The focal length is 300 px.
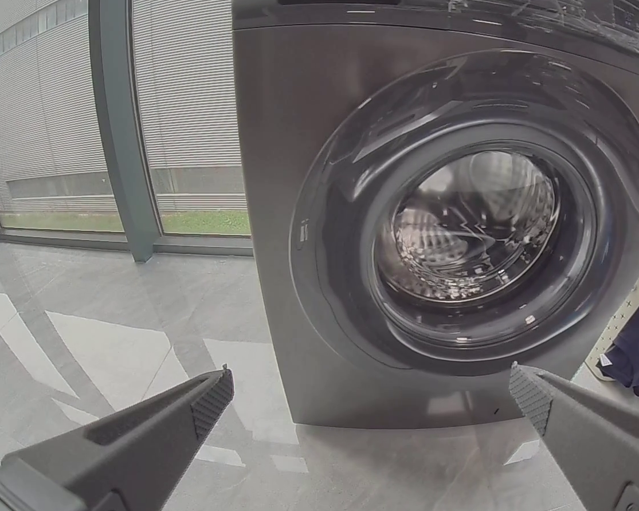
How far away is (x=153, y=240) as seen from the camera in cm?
128.2

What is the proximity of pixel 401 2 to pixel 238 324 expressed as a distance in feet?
2.95

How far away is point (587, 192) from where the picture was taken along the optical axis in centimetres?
27.3

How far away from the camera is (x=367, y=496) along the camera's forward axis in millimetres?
491

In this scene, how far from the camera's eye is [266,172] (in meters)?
0.33

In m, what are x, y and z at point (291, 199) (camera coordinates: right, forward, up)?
(-0.033, 0.340, 0.063)

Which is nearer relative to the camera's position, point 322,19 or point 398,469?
point 322,19

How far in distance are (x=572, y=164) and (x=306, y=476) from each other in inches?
27.45

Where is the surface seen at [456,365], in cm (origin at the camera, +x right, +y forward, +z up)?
(22.4, 45.8, -19.1)

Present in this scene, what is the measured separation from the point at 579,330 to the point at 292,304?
468 mm

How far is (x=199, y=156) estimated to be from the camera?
44.11 inches

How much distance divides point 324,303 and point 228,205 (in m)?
0.97

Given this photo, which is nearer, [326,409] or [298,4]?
[298,4]

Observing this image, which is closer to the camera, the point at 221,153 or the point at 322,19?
the point at 322,19

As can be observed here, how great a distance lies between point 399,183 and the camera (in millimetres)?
306

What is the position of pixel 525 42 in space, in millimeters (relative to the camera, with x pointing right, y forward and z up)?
(195, 202, 206)

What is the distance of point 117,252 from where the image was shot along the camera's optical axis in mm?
1309

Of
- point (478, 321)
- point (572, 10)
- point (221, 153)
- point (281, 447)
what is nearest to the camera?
point (572, 10)

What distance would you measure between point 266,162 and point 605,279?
19.02 inches

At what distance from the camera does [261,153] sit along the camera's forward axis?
1.038 ft

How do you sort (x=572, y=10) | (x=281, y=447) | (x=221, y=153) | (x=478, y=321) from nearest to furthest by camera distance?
(x=572, y=10) < (x=478, y=321) < (x=281, y=447) < (x=221, y=153)

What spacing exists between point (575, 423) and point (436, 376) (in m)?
0.47

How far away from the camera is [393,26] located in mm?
223
